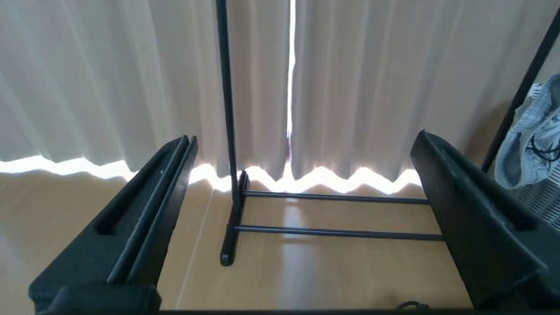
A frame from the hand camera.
1. What's the distance from my viewpoint to point x=320, y=179 in cm? Answer in JSON.
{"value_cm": 122.6}
2. What's the distance from my viewpoint to point x=76, y=66 in cm? Answer in JSON.
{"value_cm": 101.9}
3. What's the distance from my viewpoint to point x=66, y=55 in cm? Answer in JSON.
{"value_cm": 99.6}
